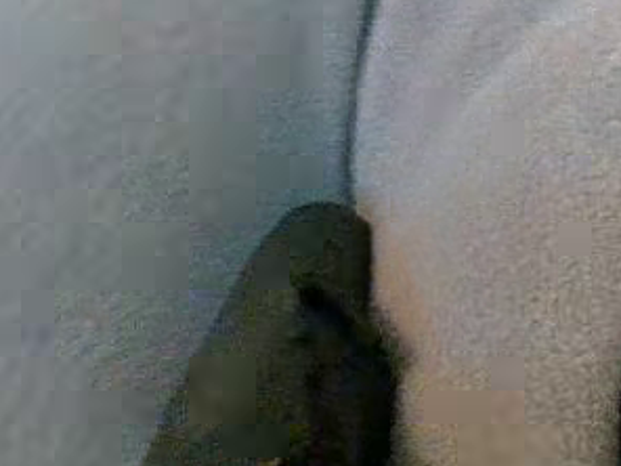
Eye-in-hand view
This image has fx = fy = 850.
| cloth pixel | x=559, y=106 |
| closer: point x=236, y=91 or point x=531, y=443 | point x=531, y=443 |
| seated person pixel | not in frame |
